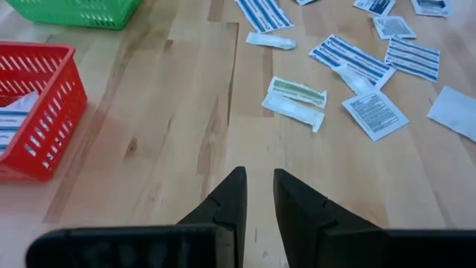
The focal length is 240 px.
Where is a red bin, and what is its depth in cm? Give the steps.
Pixel: (39, 69)
Opposite edges: (43, 44), (43, 181)
Size in the image = 181 - 44 = 137 px
True size: about 11.3 cm
Depth = focal length * true size / size in the image = 240 * 11.3 / 137 = 19.8 cm
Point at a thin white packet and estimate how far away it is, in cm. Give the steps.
Pixel: (260, 39)
Opposite edges: (246, 37), (295, 44)
Size in the image = sqrt((295 - 246)^2 + (44 - 37)^2) = 49 px
True size: about 6.1 cm
Depth = focal length * true size / size in the image = 240 * 6.1 / 49 = 29.9 cm
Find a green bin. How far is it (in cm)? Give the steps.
Pixel: (106, 14)
Opposite edges: (21, 14), (130, 14)
Size in the image = 130 - 21 = 109 px
True size: about 12.8 cm
Depth = focal length * true size / size in the image = 240 * 12.8 / 109 = 28.2 cm
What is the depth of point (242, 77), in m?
0.263
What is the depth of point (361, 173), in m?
0.204
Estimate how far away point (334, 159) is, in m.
0.211
